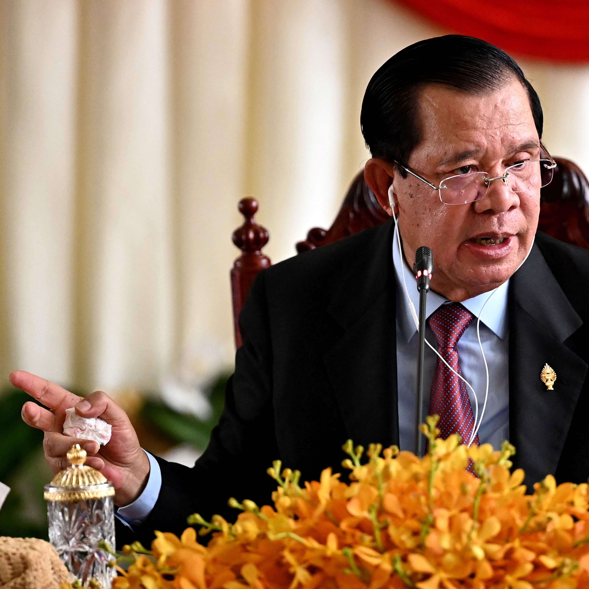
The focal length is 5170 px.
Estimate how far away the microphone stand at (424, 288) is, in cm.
435.5
